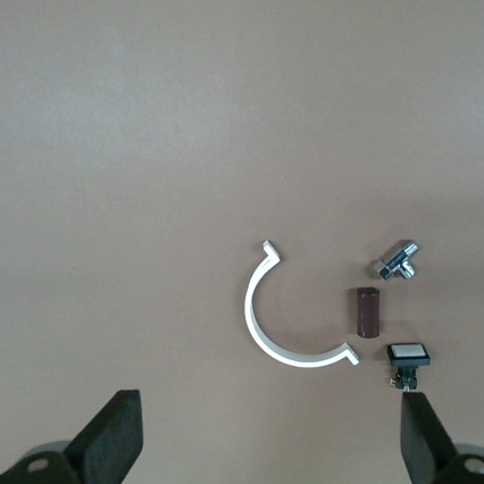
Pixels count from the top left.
Range to the white curved clamp? [millimetres] Just the number.
580

what's the side-to-side gap from the fingers to the white curved clamp
[millimetres] Just the number. Count right as positive.
70

